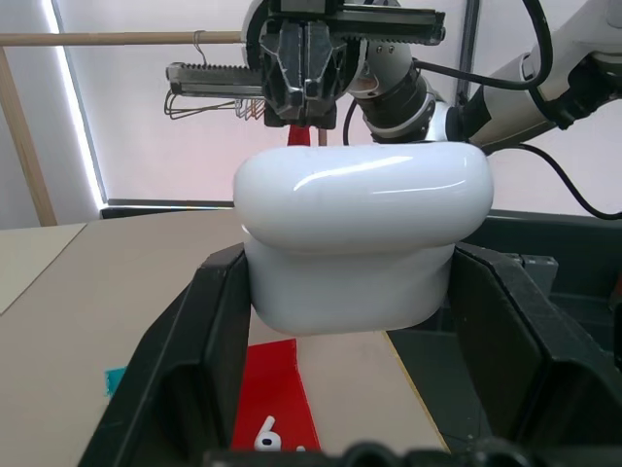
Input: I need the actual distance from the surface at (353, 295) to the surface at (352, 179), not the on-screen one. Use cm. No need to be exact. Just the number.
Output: 3
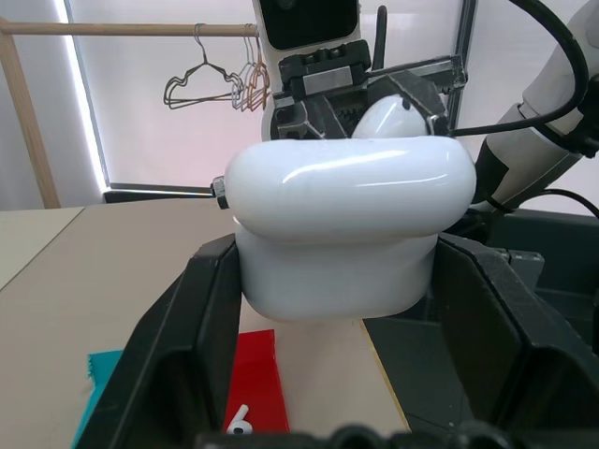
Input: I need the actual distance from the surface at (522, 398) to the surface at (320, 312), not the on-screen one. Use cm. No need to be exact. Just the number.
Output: 5
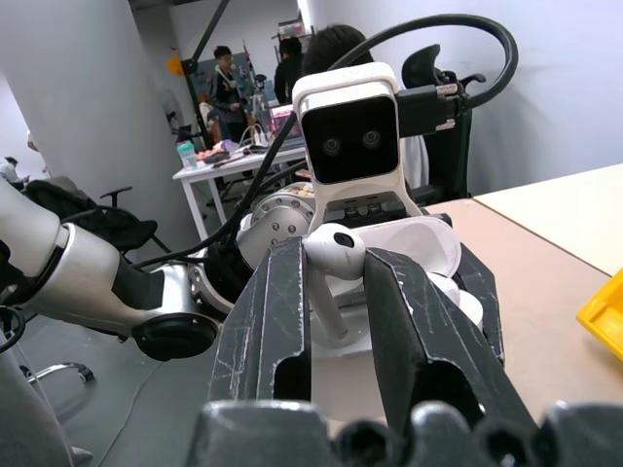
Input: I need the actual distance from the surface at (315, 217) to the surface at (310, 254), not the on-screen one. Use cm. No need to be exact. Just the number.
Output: 10
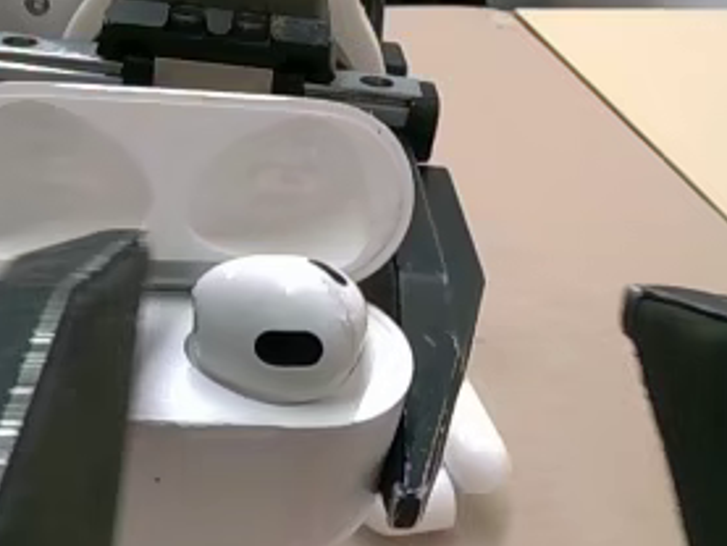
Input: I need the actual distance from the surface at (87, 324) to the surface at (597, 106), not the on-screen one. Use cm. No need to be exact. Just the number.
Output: 61
